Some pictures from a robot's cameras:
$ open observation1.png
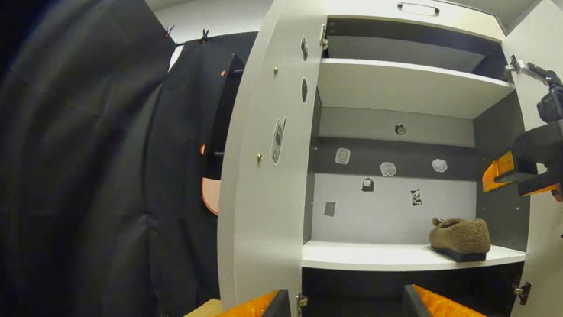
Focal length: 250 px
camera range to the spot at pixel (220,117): 115 cm
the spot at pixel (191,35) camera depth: 145 cm
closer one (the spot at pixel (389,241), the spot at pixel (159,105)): The spot at pixel (389,241)
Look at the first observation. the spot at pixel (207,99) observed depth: 119 cm
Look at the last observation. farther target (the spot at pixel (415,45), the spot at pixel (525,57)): The spot at pixel (415,45)
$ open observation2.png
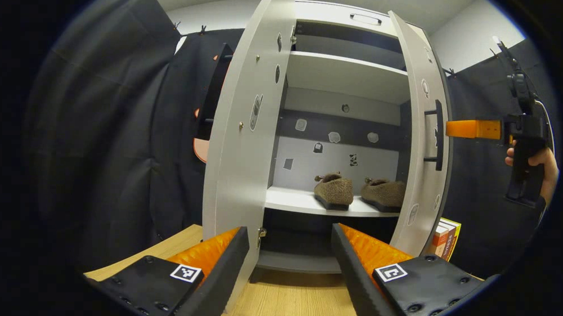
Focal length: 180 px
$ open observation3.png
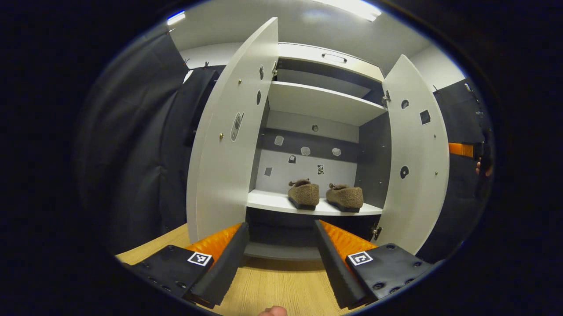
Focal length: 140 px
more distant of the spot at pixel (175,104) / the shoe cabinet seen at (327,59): The spot at pixel (175,104)
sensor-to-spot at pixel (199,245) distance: 8 cm
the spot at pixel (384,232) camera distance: 32 cm
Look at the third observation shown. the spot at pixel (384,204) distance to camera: 38 cm
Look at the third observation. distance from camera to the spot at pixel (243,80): 18 cm
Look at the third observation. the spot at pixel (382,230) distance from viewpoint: 33 cm
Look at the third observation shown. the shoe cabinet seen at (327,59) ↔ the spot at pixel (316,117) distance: 33 cm
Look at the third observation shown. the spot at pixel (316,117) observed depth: 66 cm
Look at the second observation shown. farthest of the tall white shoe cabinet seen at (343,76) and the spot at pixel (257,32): The tall white shoe cabinet seen at (343,76)
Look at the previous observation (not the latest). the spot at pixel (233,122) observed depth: 16 cm
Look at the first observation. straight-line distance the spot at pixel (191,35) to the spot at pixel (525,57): 181 cm
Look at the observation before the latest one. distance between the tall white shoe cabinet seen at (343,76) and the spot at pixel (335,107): 16 cm
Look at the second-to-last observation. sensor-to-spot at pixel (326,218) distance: 65 cm
